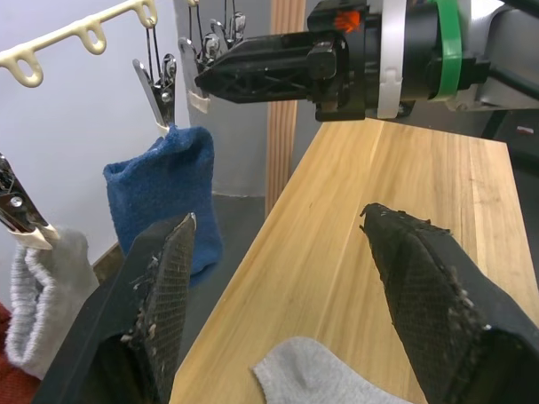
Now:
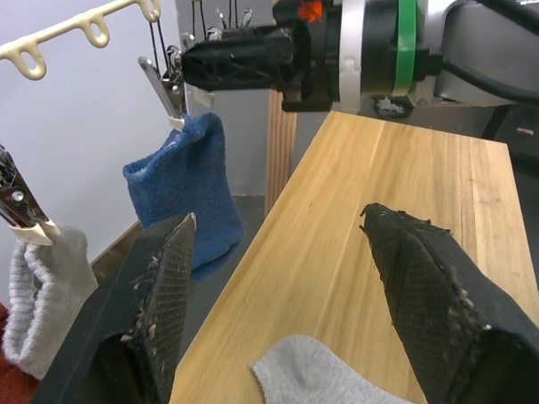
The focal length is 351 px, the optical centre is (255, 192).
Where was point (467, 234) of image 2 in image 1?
[467, 234]
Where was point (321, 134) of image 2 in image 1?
[320, 135]
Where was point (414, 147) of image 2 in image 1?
[413, 147]
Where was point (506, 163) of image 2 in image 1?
[506, 163]
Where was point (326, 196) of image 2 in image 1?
[326, 197]
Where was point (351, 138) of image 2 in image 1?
[350, 138]
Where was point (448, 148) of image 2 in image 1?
[448, 148]
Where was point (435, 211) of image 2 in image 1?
[435, 211]
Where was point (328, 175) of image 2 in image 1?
[327, 176]
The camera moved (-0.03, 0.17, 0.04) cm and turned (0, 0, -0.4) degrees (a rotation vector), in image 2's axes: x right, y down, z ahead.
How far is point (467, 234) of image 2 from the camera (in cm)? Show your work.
Same point in image 1: (467, 234)
Lens distortion: small
With the camera's turn undone = (467, 234) rotated by (0, 0, 0.4) degrees = (467, 235)
Disparity in y = 235 - 234 = 1 px, too small to triangulate
Depth ≈ 39.4 cm
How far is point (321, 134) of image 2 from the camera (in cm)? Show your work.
Same point in image 1: (320, 135)
Lens distortion: small
With the camera's turn undone = (320, 135) rotated by (0, 0, 0.4) degrees = (320, 135)
Disparity in x = 320 - 321 = -1 px, too small to triangulate
Depth ≈ 57.5 cm
